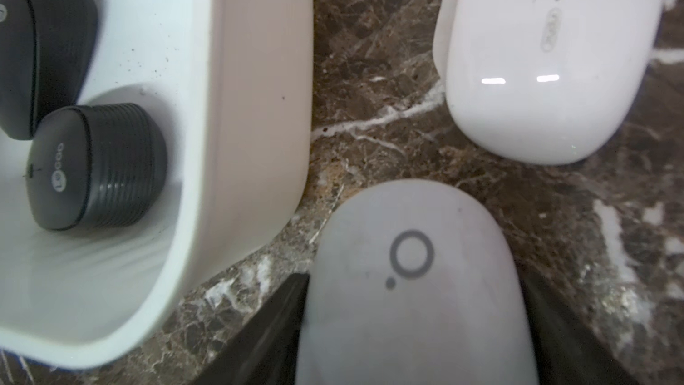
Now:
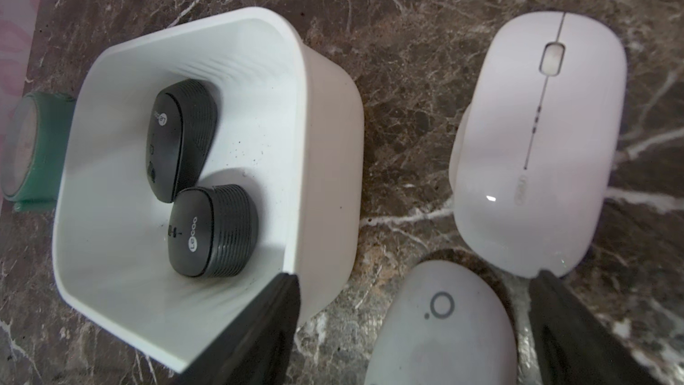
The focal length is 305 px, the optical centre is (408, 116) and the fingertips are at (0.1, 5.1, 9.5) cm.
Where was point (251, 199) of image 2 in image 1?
[153, 121]
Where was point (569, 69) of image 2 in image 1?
out of view
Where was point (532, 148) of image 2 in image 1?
out of view
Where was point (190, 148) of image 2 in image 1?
[53, 59]
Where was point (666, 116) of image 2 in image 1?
out of view
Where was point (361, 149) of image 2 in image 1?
[309, 37]
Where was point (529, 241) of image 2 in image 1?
[557, 105]
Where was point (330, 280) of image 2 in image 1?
[266, 215]
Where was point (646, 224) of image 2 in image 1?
out of view
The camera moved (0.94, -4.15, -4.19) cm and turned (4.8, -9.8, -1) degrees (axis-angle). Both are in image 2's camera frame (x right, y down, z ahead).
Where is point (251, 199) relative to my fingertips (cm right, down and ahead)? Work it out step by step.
In image 1: (153, 121)
Lens distortion: small, but non-square pixels can throw off triangulation
Depth ≈ 22.0 cm
Right of the camera ≈ -11.4 cm
Down from the camera ≈ 5.6 cm
From the fingertips = (right, down, depth) − fingertips = (-11.4, 5.6, 22.0) − (0.1, 5.1, 9.5) = (-11.5, 0.5, 12.5) cm
If I closed now, would that point be between the fingertips? no
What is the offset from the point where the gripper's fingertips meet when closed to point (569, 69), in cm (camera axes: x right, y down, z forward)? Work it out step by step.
In image 1: out of view, so can't triangulate
Depth ≈ 12.5 cm
Right of the camera = (x − centre x) × depth / focal length = (569 − 408) × 12.5 / 305 = 6.6 cm
Down from the camera = (y − centre y) × depth / focal length = (69 − 116) × 12.5 / 305 = -1.9 cm
From the fingertips = (right, down, depth) − fingertips = (6.6, -1.9, 12.5) − (0.1, 5.1, 9.5) = (6.5, -7.0, 3.0) cm
If I closed now, would that point be between the fingertips? no
